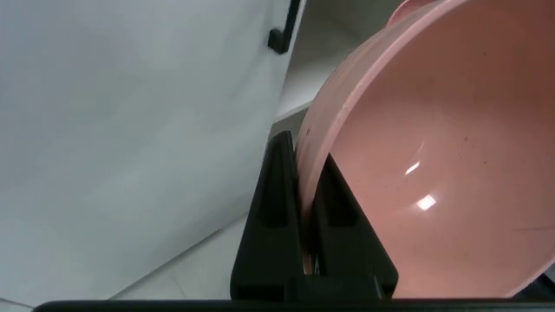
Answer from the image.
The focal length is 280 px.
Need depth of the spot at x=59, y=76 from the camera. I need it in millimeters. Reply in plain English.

The distance between the lens and the spot at x=59, y=76 is 188 mm.

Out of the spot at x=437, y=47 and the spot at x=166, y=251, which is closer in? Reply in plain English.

Of the spot at x=437, y=47 and the spot at x=166, y=251, nearest the camera position is the spot at x=437, y=47.

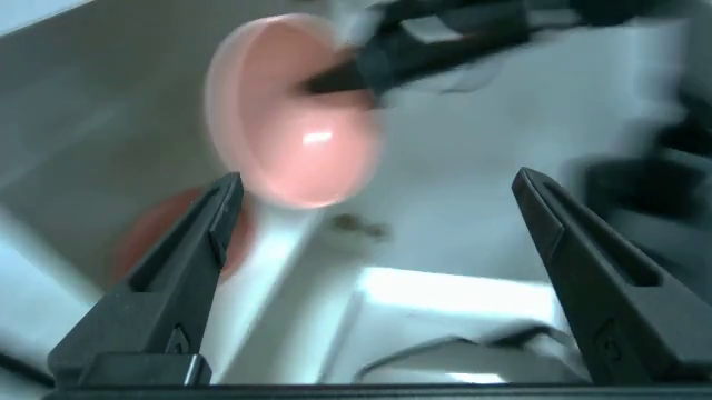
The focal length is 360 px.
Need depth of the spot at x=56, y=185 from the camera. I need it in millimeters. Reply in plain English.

The distance between the lens and the spot at x=56, y=185 is 538 mm.

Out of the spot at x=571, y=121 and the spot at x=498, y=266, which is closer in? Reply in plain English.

Of the spot at x=571, y=121 and the spot at x=498, y=266, nearest the camera position is the spot at x=571, y=121.

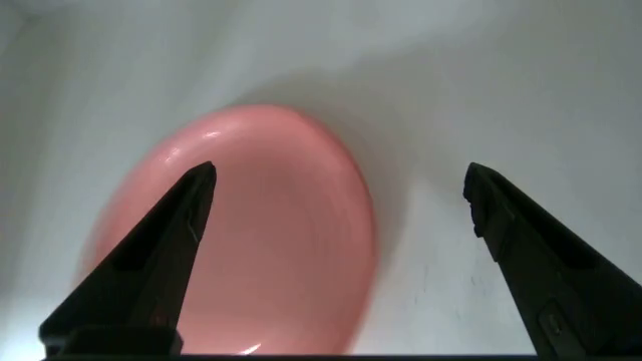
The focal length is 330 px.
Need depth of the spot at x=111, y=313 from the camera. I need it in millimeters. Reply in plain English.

The distance between the lens and the spot at x=111, y=313 is 62 mm.

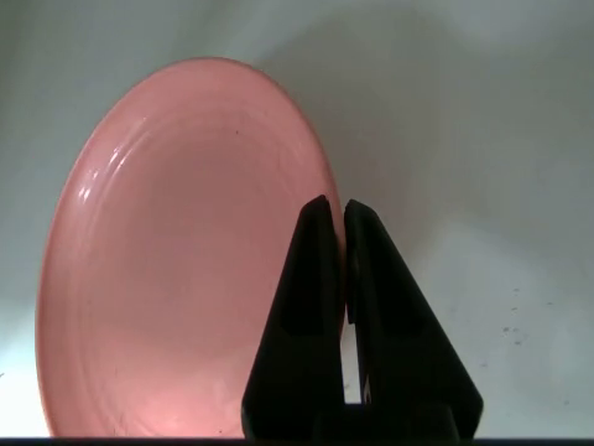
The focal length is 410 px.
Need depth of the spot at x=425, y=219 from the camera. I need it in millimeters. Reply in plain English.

The distance between the lens and the spot at x=425, y=219 is 145 mm.

